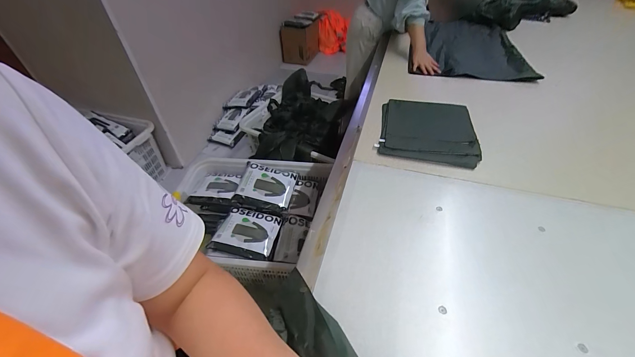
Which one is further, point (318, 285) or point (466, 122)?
point (466, 122)

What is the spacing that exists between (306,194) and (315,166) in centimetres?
15.4

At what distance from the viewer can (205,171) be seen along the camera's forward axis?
144.1 centimetres

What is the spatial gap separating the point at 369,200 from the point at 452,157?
298mm

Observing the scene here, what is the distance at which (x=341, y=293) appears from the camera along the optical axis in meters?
0.52

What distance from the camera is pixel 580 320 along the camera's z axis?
47.6 centimetres

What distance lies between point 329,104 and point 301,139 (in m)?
0.34

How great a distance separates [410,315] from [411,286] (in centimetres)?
5.5

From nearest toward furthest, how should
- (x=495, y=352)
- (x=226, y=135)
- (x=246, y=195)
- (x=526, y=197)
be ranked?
(x=495, y=352) < (x=526, y=197) < (x=246, y=195) < (x=226, y=135)

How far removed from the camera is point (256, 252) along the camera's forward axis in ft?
3.66

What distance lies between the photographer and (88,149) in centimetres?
17.7

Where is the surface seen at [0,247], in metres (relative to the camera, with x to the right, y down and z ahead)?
(-0.154, 0.033, 0.131)

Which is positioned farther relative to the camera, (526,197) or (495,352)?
(526,197)

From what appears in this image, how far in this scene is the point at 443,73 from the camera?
1148 millimetres

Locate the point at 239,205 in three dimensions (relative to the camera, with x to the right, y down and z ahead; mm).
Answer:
(-363, 125, 1257)

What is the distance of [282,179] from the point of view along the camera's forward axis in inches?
52.02

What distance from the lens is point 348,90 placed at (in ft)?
6.31

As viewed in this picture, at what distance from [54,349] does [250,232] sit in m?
1.05

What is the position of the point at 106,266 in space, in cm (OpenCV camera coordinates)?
(-14.0, 5.8, 17.8)

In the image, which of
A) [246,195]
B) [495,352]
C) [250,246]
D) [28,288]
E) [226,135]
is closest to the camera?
[28,288]

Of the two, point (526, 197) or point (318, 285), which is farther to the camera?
point (526, 197)

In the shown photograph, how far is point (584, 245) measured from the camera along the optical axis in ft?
1.89

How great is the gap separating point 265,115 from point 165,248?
1840 mm
